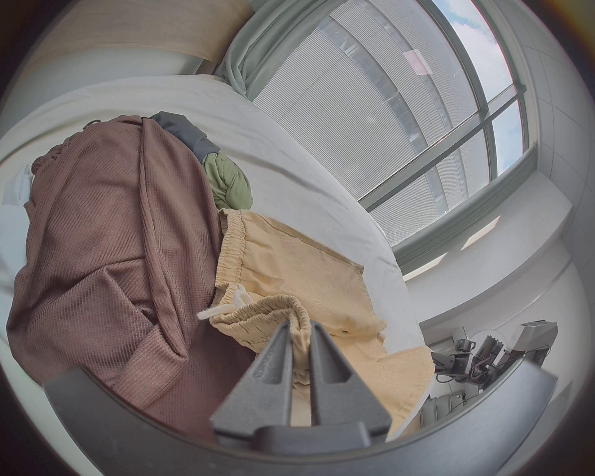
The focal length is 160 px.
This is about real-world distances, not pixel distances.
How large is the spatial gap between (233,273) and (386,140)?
146.9 centimetres

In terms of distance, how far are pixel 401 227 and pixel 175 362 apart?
195.7cm

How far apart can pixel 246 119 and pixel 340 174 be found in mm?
946

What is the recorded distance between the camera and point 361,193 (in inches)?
56.94

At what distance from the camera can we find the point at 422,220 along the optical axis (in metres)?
1.499

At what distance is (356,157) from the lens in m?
1.198

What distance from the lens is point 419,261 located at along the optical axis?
5.577 feet

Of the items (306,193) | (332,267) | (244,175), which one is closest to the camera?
(244,175)

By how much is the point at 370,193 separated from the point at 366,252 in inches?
37.60

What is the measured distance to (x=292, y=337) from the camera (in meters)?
0.067

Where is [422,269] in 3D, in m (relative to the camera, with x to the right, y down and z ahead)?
(1.617, 0.408, 1.719)

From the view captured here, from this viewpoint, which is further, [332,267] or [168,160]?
[332,267]

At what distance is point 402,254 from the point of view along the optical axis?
169.2cm

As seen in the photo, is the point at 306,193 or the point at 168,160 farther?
the point at 306,193

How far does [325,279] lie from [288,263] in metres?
0.111

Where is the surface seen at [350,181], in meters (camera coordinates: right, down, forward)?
(0.476, -0.511, 1.354)

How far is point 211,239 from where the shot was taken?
0.633 feet

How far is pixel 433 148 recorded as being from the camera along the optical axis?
3.389 feet

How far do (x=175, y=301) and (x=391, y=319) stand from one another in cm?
67.9

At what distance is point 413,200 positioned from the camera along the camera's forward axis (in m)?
1.352

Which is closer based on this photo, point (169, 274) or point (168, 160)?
point (169, 274)

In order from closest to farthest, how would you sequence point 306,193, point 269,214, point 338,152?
point 269,214
point 306,193
point 338,152

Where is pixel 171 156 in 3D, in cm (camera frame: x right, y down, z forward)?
(-17.4, -11.2, 17.1)
